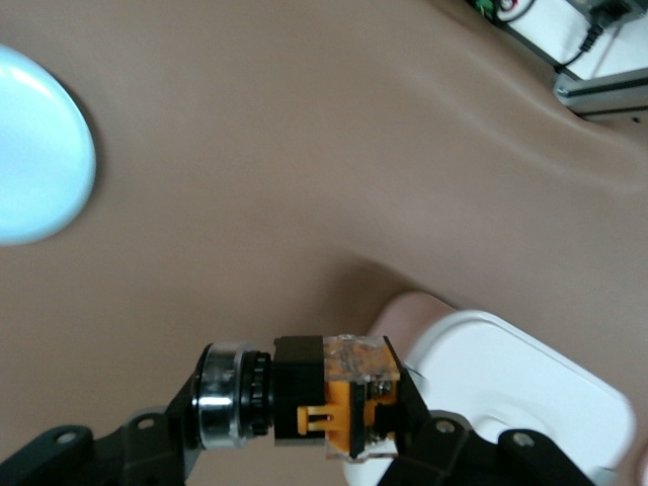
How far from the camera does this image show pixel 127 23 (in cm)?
39.2

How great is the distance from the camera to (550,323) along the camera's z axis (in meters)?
0.609

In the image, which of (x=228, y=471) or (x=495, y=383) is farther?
(x=228, y=471)

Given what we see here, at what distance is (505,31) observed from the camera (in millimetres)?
495

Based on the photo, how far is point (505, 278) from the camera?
1.868ft

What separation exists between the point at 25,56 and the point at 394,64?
38.3cm

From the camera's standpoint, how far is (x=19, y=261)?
420mm

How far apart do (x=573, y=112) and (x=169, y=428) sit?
614mm

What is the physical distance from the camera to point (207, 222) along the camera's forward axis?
0.455 meters

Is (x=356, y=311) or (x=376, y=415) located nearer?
(x=376, y=415)

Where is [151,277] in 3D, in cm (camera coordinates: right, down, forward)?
(-20.5, 3.6, 45.6)

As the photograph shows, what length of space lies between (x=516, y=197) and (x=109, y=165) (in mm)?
512

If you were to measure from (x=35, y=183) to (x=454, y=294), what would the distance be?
521mm

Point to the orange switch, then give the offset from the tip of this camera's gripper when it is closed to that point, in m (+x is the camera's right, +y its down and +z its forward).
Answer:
[330, 398], offset (0.011, -0.014, -0.039)

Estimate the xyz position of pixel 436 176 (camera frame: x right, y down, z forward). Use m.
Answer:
(0.142, -0.092, 0.508)

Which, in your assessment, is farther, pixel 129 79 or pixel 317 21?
pixel 317 21

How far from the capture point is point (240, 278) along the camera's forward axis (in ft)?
1.576

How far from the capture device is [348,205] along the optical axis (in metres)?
0.490
